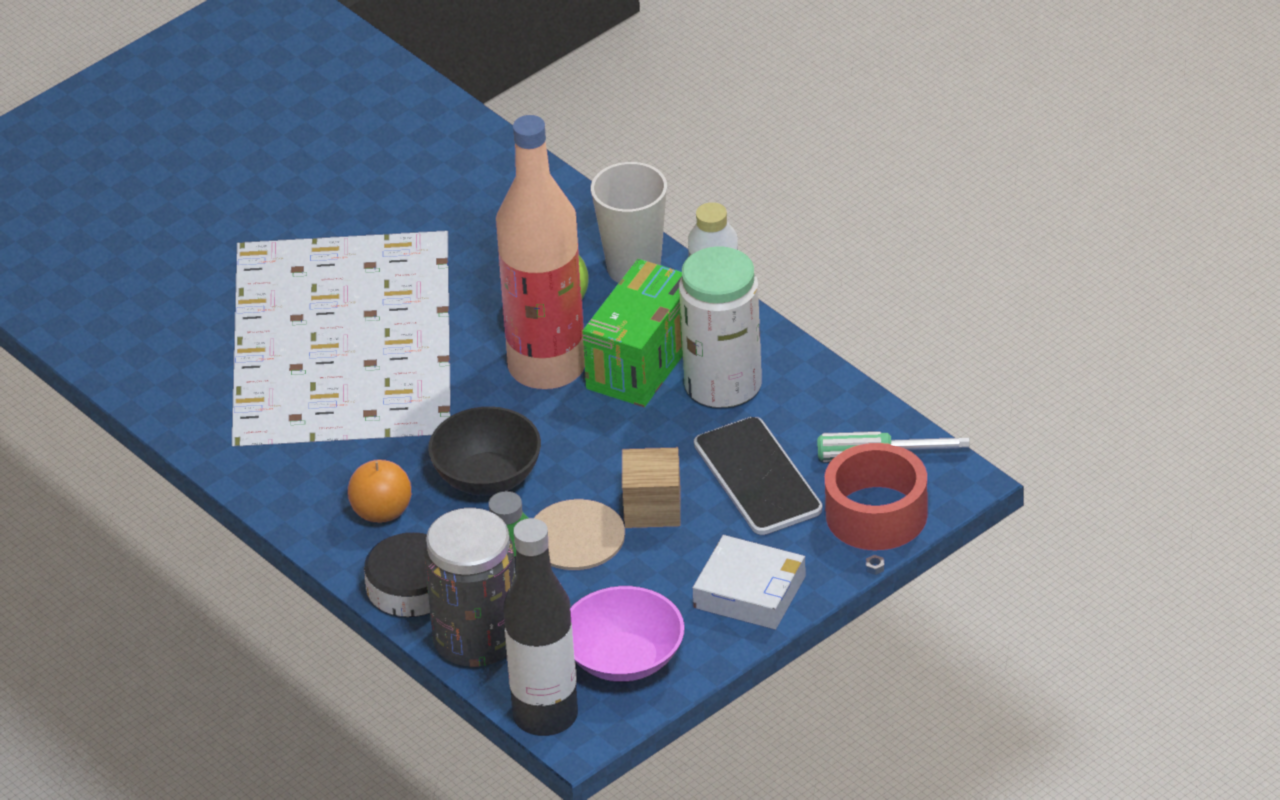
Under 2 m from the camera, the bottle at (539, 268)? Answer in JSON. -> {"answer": false}
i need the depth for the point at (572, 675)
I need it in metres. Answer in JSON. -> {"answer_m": 5.10}
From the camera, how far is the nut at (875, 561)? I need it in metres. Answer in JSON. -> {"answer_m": 5.27}
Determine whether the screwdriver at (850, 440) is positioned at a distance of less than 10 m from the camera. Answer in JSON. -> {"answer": true}
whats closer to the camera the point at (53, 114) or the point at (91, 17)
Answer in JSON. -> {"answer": "point at (53, 114)"}
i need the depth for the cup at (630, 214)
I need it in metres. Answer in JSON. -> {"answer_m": 5.50}
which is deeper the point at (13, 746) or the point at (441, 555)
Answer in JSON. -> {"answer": "point at (13, 746)"}
